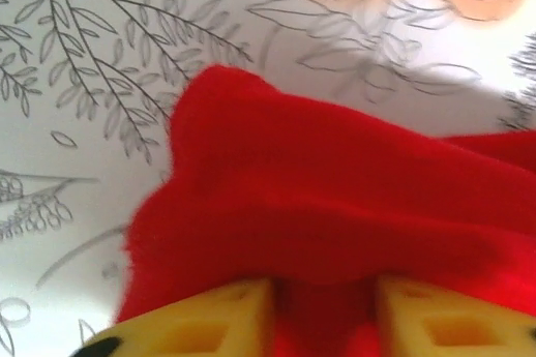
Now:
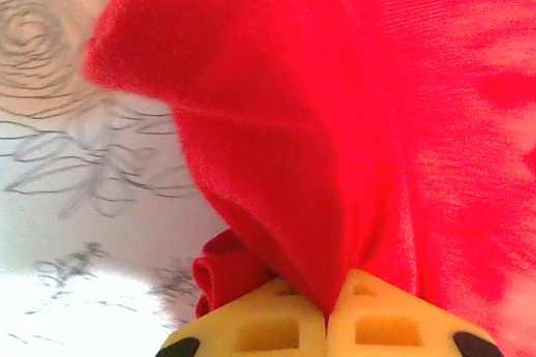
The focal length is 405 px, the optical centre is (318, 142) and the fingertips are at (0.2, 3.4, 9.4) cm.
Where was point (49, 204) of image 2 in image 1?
[326, 81]
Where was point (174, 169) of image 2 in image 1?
[432, 65]
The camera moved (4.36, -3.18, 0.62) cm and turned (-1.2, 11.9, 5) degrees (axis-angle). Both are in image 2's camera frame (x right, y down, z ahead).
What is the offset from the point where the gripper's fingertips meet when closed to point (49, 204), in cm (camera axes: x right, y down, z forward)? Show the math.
In image 1: (326, 81)
Lens distortion: small
Corrected for the turn = (326, 81) rotated by (1.2, -11.9, -5) degrees = (235, 74)
Parallax in x = 235 - 49 = 186 px
Pixels from centre = 235 - 318 = -83 px
Depth = (focal length * move right - pixels from centre * move ahead) / parallax = (405 * 4.36 - (-83) * 0.62) / 186 = (1765.8 - (-51.46)) / 186 = 1817.26 / 186 = 9.8 cm
Right of the camera = (x - centre x) * depth / focal length = (49 - 318) * 9.8 / 405 = -6.5 cm
Down from the camera = (y - centre y) * depth / focal length = (204 - 142) * 9.8 / 405 = 1.5 cm
Offset = (right, down, depth) - fingertips = (-6.5, 1.5, 9.8) - (0.2, 3.4, 9.4) = (-6.7, -1.9, 0.4) cm
Would closing now pinch that exact spot? no
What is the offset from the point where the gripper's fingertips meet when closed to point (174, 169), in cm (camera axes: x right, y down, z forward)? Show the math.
In image 1: (432, 65)
Lens distortion: small
Corrected for the turn = (432, 65) rotated by (1.2, -11.9, -5) degrees = (338, 53)
Parallax in x = 338 - 174 = 164 px
Pixels from centre = 338 - 318 = 20 px
Depth = (focal length * move right - pixels from centre * move ahead) / parallax = (405 * 4.36 - 20 * 0.62) / 164 = (1765.8 - 12.4) / 164 = 1753.4 / 164 = 10.7 cm
Right of the camera = (x - centre x) * depth / focal length = (174 - 318) * 10.7 / 405 = -3.8 cm
Down from the camera = (y - centre y) * depth / focal length = (169 - 142) * 10.7 / 405 = 0.7 cm
Offset = (right, down, depth) - fingertips = (-3.8, 0.7, 10.7) - (0.2, 3.4, 9.4) = (-4.0, -2.7, 1.3) cm
Would closing now pinch that exact spot? no
